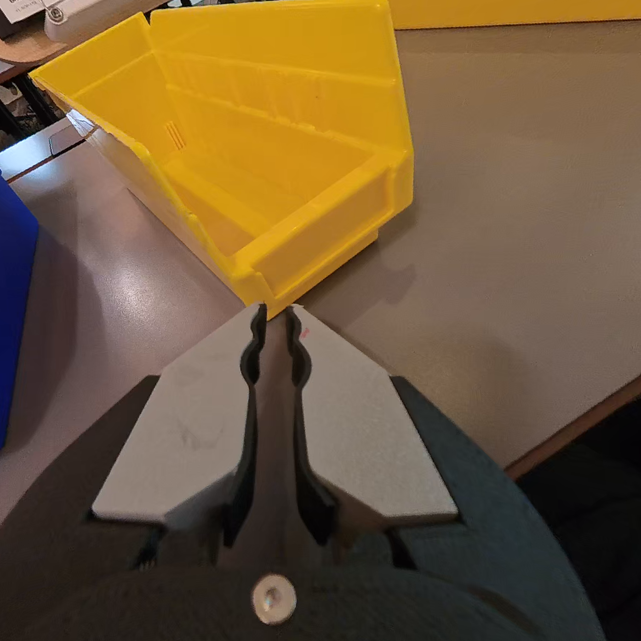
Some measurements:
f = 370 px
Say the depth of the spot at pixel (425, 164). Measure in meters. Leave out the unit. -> 0.253
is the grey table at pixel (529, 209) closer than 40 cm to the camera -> Yes
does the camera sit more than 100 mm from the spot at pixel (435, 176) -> Yes
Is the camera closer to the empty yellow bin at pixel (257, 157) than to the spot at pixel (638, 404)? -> Yes
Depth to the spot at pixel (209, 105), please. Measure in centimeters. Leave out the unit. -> 28.4
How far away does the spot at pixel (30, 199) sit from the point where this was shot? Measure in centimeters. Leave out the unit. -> 39.7
